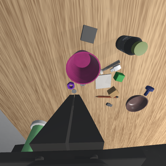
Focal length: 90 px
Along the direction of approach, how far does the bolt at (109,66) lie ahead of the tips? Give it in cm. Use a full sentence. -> In the pointing direction, the distance still to close between the jaws and the bolt at (109,66) is 19.3 centimetres.
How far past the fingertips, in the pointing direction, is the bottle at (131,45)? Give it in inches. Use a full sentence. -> Along the gripper's pointing direction, the bottle at (131,45) lies ahead of the fingertips by 4.8 inches.
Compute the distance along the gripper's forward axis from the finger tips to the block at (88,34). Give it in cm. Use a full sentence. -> Ignoring sideways offset, the block at (88,34) is ahead of the fingertips along the gripper's axis by 16.5 centimetres.
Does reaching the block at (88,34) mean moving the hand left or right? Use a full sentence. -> Relative to the end effector, the block at (88,34) falls on the right.
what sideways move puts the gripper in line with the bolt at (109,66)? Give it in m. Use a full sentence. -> To line the gripper up with the bolt at (109,66), it needs to move 0.108 metres to the right.
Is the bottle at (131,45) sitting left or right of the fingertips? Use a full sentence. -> The side of the gripper that the bottle at (131,45) is on is the right.
